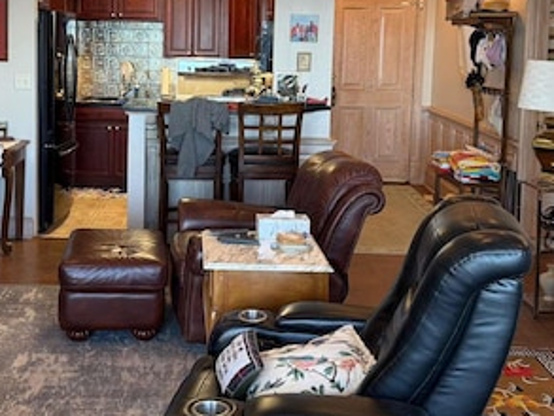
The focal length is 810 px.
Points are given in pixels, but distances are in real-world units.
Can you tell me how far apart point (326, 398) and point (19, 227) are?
429 centimetres

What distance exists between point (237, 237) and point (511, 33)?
10.5 ft

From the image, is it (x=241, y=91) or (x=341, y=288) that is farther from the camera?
(x=241, y=91)

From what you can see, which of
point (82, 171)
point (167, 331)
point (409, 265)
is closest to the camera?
point (409, 265)

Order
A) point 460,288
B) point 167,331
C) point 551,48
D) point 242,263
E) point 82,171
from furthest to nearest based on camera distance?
point 82,171 > point 551,48 > point 167,331 > point 242,263 > point 460,288

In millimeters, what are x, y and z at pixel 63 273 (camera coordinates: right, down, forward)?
(-1062, 323, 3972)

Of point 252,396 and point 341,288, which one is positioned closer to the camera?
point 252,396

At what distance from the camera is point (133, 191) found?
5.54 metres

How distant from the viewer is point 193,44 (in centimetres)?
814

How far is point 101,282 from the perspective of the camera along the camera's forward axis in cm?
399

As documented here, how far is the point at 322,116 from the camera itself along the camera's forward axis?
607cm

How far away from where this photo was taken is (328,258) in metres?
3.95

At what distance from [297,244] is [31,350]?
144 cm

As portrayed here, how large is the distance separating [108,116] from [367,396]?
612 cm

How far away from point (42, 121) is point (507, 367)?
3653 millimetres

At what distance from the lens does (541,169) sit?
5283 millimetres

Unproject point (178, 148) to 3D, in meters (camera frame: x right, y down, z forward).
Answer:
(-0.63, -0.38, 5.13)

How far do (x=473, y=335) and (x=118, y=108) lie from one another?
6284 millimetres

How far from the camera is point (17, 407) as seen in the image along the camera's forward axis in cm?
335

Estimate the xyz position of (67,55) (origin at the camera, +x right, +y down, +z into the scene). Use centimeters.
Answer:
(-178, -129, 664)

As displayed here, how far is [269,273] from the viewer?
11.8 feet

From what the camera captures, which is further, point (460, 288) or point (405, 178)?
point (405, 178)

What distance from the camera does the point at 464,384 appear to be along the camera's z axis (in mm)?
2191
